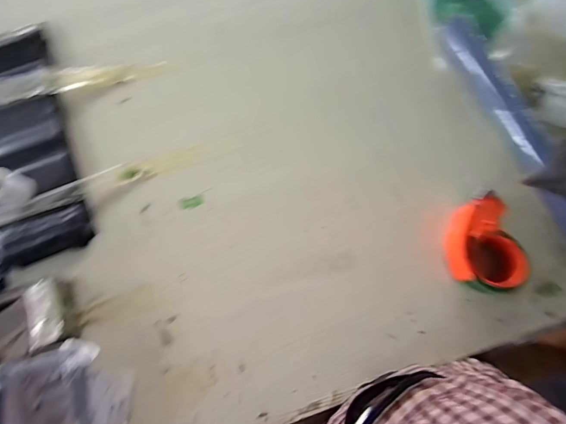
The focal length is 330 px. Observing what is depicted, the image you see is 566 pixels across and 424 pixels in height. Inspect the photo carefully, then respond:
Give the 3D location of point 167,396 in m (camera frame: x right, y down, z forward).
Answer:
(-0.180, 0.281, 0.517)

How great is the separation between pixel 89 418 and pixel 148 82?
60.1 centimetres

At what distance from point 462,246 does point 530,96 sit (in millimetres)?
330

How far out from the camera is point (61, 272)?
1.811 feet

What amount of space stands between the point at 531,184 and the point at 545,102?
0.17m

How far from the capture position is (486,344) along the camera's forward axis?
1.782 ft

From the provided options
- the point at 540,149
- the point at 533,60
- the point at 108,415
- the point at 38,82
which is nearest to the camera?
the point at 108,415

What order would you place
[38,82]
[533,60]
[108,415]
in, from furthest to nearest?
[533,60]
[38,82]
[108,415]

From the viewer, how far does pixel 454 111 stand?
0.66m

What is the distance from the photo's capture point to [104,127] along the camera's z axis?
0.62m

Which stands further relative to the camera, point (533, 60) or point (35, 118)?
point (533, 60)

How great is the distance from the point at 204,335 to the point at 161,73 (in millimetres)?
527

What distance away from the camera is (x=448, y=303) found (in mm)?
558

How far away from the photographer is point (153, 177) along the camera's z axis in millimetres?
614

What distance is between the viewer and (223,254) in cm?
56.7

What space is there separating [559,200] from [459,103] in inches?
9.49

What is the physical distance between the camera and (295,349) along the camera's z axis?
1.763ft

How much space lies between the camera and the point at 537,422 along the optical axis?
10.24 inches

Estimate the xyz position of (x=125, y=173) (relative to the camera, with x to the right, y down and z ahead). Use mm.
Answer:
(-305, -75, 611)

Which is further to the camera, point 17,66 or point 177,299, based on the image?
point 17,66

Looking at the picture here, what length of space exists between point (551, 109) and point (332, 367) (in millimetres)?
600

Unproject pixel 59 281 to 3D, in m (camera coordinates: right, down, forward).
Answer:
(-0.379, 0.117, 0.545)

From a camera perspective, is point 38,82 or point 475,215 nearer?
point 475,215
